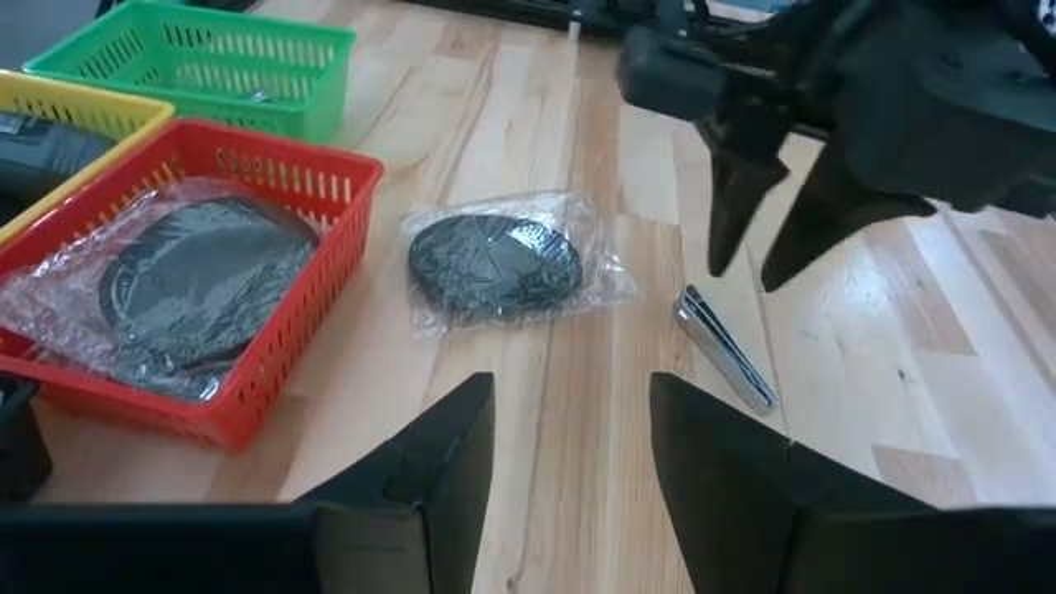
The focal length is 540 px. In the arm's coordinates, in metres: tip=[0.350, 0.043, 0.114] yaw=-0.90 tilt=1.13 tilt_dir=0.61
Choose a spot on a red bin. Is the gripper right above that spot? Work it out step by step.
Red bin: at (183, 281)
Where the gripper would land: (524, 589)
Error right in the picture ≈ -0.155 m
Error up in the picture ≈ 0.107 m
Picture right, in the arm's axes = (cos(yaw), sin(yaw)) = (cos(-0.90), sin(-0.90)) = (0.622, -0.783)
Picture up, in the arm's axes = (-sin(yaw), cos(yaw)) = (0.783, 0.622)
Move = error right × picture right + error up × picture up = -0.155 × (0.622, -0.783) + 0.107 × (0.783, 0.622) = (-0.013, 0.188) m
Target = tip + move = (0.350, 0.043) + (-0.013, 0.188) = (0.337, 0.231) m
Distance to move = √((-0.013)² + 0.188²) = 0.188 m
Lined up (within 0.02 m)? 0.188 ≥ 0.02, so no
